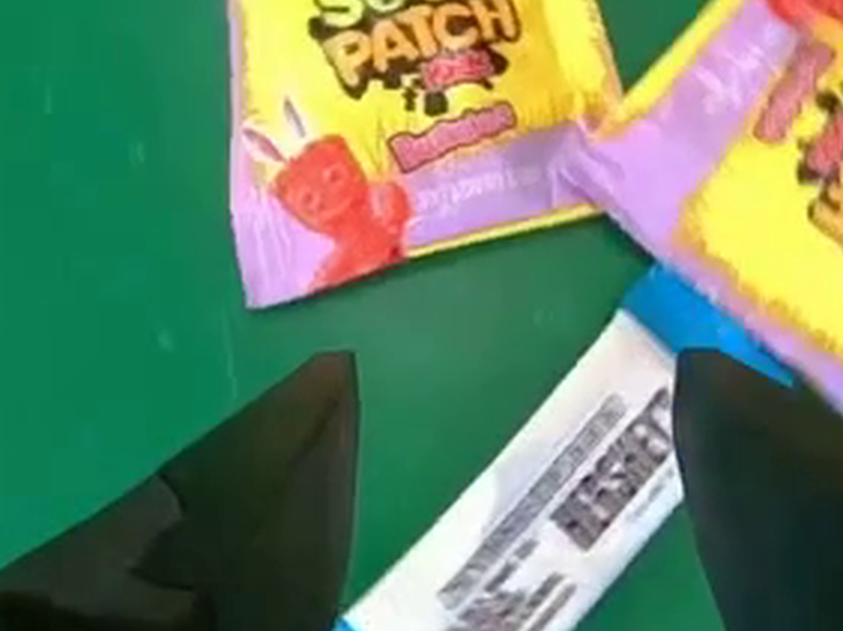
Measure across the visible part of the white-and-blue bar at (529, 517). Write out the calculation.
Actual size ≈ 2.8 cm
Edge pixels: (479, 477), (612, 584)
Apparent size = √((612 - 479)² + (584 - 477)²) = 171 px
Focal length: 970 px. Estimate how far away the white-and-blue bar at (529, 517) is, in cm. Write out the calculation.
Distance from the camera = focal length × actual size / apparent size = 970 × 2.8 / 171 = 15.9 cm
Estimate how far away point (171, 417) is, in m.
0.173
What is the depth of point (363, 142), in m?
0.180
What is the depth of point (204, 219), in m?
0.183
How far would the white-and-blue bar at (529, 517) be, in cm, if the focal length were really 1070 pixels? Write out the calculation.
Distance from the camera = focal length × actual size / apparent size = 1070 × 2.8 / 171 = 17.5 cm
